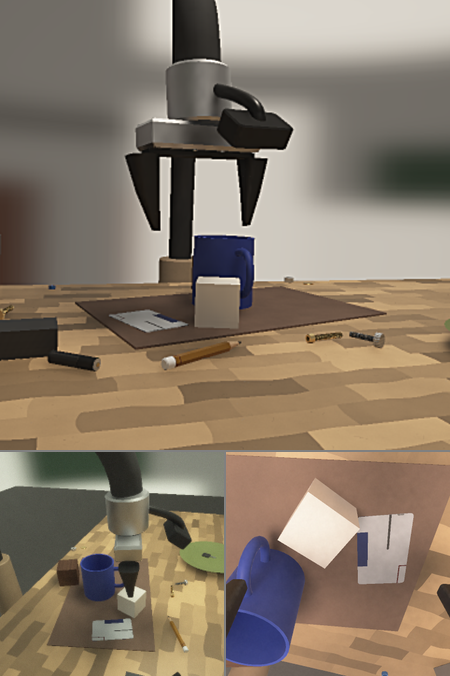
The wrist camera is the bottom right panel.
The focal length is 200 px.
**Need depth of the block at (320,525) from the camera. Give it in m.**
About 0.16 meters

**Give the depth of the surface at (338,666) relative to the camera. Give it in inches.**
About 14 inches

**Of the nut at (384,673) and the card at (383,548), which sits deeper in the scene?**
The nut

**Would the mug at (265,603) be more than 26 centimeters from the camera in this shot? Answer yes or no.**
No

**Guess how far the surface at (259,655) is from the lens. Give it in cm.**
About 20 centimeters

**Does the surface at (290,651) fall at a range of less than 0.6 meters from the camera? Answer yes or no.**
Yes

